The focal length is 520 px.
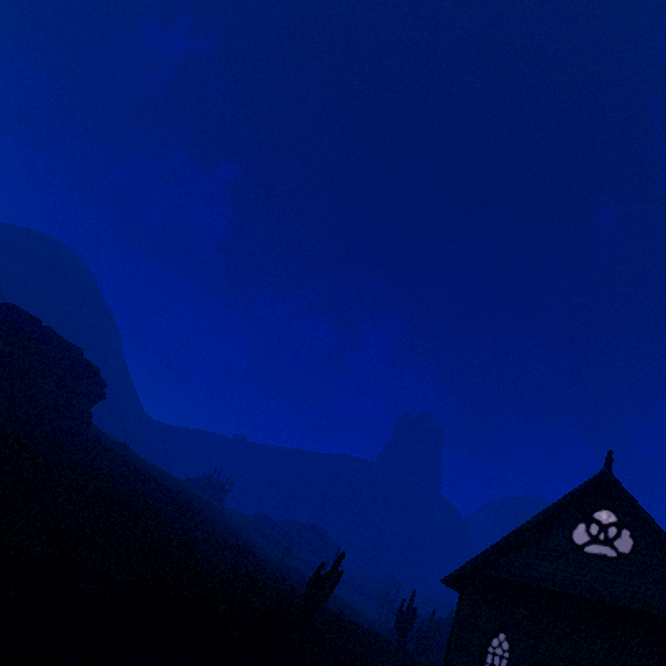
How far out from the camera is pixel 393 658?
25596mm

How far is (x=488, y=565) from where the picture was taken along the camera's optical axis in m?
19.4

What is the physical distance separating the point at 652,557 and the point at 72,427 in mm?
34108

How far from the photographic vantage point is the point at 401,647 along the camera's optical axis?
30.2 metres

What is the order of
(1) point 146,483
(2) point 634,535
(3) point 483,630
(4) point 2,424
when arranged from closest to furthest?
(2) point 634,535 → (3) point 483,630 → (4) point 2,424 → (1) point 146,483

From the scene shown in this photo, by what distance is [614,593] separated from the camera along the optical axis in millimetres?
16058

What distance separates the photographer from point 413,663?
27046 millimetres

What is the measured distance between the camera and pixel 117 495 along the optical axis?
76.6ft

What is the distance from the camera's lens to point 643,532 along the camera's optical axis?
1663 centimetres

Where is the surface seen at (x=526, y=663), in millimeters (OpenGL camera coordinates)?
(6773, -11557, -16474)

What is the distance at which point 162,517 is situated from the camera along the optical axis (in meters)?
27.6

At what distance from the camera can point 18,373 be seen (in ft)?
113

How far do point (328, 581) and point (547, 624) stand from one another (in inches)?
316

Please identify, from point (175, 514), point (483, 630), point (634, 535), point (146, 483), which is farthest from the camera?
point (146, 483)

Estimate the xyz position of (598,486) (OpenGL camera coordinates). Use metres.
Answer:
(10.15, -5.84, -18.27)

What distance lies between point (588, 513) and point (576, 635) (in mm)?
4384

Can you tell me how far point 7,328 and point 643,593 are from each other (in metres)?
37.7

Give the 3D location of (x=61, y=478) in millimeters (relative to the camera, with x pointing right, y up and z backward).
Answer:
(-10192, -5696, -21194)

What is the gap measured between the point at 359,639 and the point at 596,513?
1414cm

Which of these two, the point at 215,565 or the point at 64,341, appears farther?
the point at 64,341

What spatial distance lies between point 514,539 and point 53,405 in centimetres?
3057

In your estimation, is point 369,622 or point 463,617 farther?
point 369,622

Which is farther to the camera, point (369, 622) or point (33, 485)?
point (369, 622)
